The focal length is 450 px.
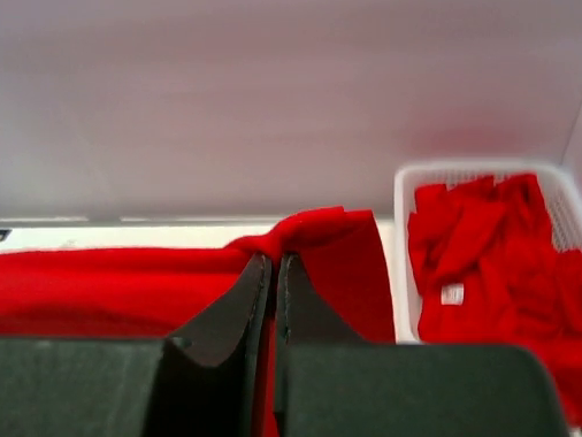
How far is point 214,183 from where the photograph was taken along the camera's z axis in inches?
33.10

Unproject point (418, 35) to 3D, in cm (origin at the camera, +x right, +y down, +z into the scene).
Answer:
(17.3, -25.0, 60.3)

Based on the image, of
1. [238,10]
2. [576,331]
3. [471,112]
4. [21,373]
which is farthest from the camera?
[471,112]

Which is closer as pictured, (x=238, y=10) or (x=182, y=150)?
(x=238, y=10)

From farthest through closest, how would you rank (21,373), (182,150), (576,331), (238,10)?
(182,150)
(238,10)
(576,331)
(21,373)

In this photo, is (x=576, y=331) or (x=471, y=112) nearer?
(x=576, y=331)

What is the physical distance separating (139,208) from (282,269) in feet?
2.790

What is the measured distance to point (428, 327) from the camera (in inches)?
23.97

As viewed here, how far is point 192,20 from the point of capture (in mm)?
626

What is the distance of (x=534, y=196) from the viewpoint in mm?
692

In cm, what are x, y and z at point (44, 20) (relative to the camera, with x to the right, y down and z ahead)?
(-36.2, -29.1, 65.4)

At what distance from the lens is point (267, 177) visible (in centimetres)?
81.6

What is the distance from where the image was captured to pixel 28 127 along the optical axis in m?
0.800

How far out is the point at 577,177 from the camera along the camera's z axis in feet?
2.167

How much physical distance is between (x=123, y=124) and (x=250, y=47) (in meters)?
0.274

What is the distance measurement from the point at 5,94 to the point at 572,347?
912mm

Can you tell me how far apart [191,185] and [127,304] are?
70.1cm

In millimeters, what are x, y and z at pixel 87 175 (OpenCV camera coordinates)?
(-390, -83, 867)

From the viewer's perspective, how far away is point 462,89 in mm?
649

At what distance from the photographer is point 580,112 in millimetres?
647

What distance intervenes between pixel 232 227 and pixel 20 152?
0.423 metres

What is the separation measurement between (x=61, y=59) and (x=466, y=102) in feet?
2.052

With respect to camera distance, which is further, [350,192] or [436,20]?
[350,192]
